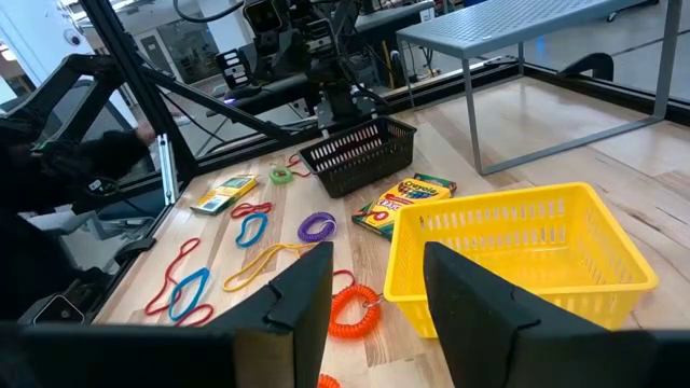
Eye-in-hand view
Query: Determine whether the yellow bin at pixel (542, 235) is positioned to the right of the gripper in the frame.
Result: yes
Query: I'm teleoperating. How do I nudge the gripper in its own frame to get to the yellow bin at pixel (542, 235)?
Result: It's 156 millimeters right, 80 millimeters down and 170 millimeters forward.
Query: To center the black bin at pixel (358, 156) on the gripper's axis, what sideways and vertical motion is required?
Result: Aligning the claw with the black bin at pixel (358, 156) in the gripper's own frame takes 5 millimeters right and 59 millimeters down.
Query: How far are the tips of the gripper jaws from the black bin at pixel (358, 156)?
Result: 361 millimeters from the fingertips.
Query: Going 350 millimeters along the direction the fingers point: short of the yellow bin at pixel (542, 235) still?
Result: no
